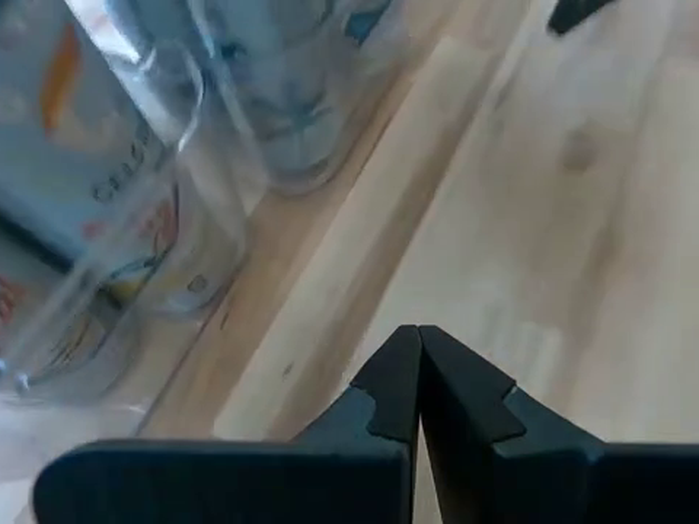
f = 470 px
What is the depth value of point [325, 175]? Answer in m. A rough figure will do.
Looks like 0.27 m.

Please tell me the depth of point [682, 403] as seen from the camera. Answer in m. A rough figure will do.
Maybe 0.21 m.

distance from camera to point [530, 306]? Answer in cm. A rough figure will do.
I'd estimate 23 cm.

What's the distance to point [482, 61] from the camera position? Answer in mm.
Somewhere near 301 mm.

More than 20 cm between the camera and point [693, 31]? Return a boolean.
True

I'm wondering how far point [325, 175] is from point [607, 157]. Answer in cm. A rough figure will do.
Straight line: 16 cm.

